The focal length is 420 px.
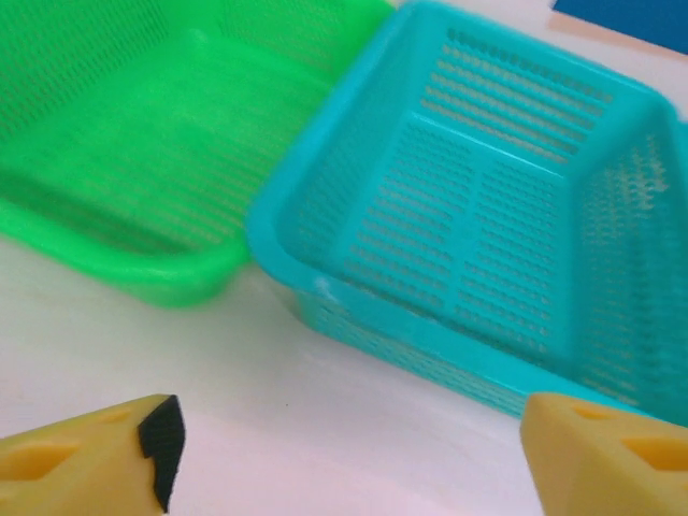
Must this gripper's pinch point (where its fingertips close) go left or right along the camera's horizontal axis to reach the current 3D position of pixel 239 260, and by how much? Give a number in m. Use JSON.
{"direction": "left", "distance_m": 0.051}

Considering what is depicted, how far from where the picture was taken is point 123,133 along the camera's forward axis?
13.83 inches

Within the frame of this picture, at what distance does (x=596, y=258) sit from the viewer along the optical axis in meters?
0.34

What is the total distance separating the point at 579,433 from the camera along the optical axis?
0.07 m

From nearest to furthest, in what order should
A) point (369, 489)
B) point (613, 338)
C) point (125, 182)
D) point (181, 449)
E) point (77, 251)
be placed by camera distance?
1. point (181, 449)
2. point (77, 251)
3. point (369, 489)
4. point (613, 338)
5. point (125, 182)

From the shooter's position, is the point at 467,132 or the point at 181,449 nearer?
the point at 181,449

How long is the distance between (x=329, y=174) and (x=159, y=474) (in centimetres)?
20.2

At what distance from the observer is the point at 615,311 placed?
11.71 inches

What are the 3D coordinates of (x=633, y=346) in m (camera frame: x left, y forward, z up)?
(-0.185, 0.268, -0.057)

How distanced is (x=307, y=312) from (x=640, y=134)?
343mm

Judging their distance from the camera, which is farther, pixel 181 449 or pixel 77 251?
pixel 77 251

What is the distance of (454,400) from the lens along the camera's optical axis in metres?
0.28

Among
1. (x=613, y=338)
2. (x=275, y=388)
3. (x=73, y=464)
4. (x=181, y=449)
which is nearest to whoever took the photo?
(x=73, y=464)

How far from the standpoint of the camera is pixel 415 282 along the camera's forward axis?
32.2cm

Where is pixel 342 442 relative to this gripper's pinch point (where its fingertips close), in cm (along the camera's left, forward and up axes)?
(0.3, 15.4, -7.4)

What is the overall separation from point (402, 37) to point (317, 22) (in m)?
0.11

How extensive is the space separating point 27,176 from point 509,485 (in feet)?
1.28

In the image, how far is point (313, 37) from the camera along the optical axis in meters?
0.43

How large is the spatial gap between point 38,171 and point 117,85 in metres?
0.12

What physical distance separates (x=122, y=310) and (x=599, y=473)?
270 millimetres

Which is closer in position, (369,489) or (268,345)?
(369,489)

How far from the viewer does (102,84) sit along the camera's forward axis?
36.9cm

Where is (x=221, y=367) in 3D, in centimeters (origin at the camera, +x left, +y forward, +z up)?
(7.5, 25.9, -6.7)

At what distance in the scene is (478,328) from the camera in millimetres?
310

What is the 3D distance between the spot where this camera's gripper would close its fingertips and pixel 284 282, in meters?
0.09

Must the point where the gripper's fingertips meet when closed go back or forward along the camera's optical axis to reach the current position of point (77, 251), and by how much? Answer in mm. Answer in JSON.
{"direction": "forward", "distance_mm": 88}

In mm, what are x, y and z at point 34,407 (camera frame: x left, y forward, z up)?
(167, 225, -81)
